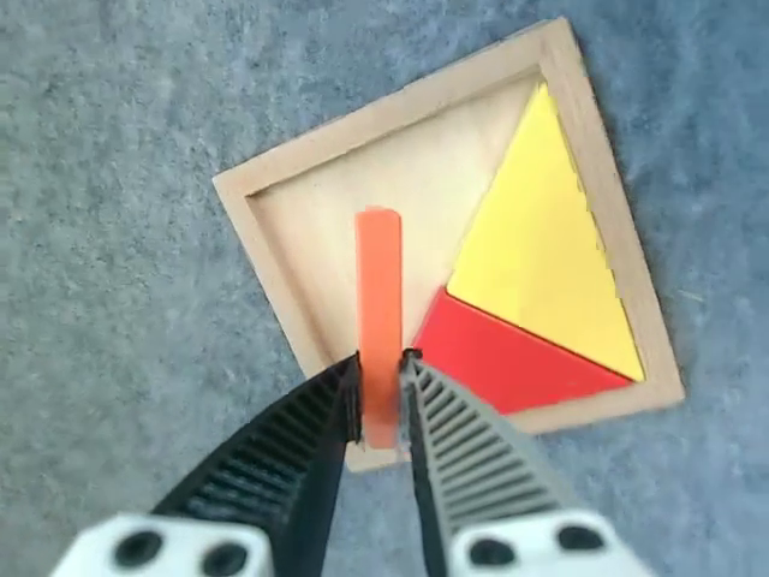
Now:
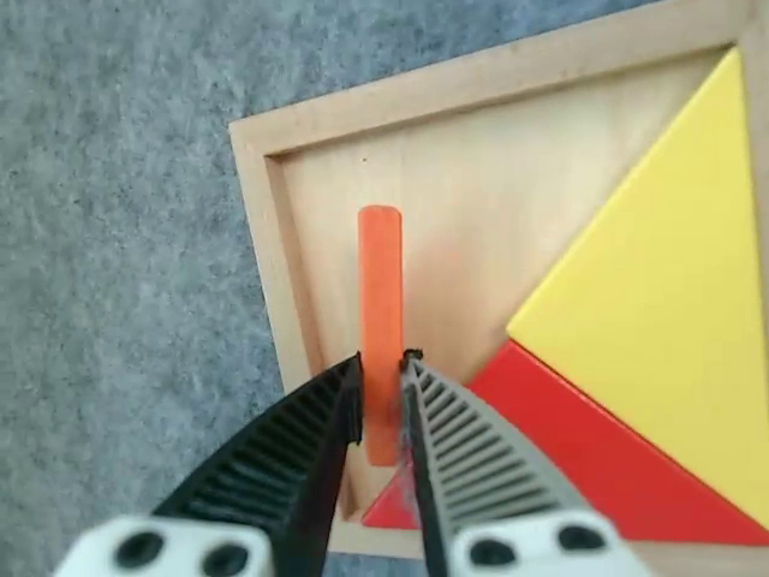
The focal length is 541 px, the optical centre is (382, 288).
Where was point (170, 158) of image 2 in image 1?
[169, 209]
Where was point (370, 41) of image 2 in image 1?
[302, 99]
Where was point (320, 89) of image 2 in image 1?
[274, 139]
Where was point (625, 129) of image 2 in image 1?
[489, 131]
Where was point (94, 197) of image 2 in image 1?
[114, 252]
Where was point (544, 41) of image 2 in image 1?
[422, 84]
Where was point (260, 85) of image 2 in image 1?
[227, 143]
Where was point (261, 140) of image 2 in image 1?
[239, 185]
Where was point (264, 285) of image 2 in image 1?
[267, 291]
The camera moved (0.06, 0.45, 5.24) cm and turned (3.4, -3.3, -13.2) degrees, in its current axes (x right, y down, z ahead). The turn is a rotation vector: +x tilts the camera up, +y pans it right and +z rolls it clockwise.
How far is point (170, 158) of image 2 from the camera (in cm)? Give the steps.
Match in image 1: (169, 209)
Lens distortion: small
Without the rotation = (169, 209) rotated by (-3.4, 3.3, 13.2) degrees = (225, 201)
Parallax in x = 225 - 170 = 55 px
Pixels from centre = 225 - 382 = -157 px
Depth = (focal length * move right - pixels from centre * move ahead) / parallax = (541 * 0.06 - (-157) * 5.24) / 55 = (32.46 - (-822.68)) / 55 = 855.14 / 55 = 15.5 cm
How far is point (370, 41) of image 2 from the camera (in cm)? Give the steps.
Match in image 1: (302, 99)
Lens distortion: small
Without the rotation = (302, 99) rotated by (-3.4, 3.3, 13.2) degrees = (375, 126)
Parallax in y = 126 - 41 = 85 px
Pixels from centre = 126 - 288 = -162 px
Depth = (focal length * move down - pixels from centre * move ahead) / parallax = (541 * 0.45 - (-162) * 5.24) / 85 = (243.45 - (-848.88)) / 85 = 1092.33 / 85 = 12.9 cm
